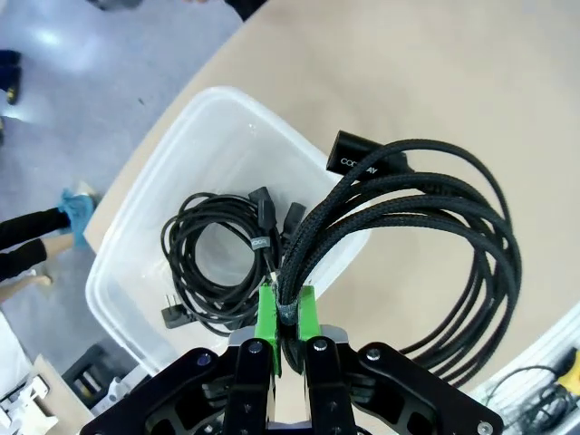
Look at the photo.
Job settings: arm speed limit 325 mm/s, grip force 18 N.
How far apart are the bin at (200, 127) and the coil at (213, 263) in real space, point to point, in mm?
Approximately 187 mm
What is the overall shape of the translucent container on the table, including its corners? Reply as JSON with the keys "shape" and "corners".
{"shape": "rectangular", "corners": "rounded"}
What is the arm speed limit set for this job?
The arm speed limit is 325 mm/s.
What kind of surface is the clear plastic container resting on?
It is resting on a plain beige tabletop.
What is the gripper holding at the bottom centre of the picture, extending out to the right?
A coiled black braided cable
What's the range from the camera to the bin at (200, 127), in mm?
Approximately 318 mm
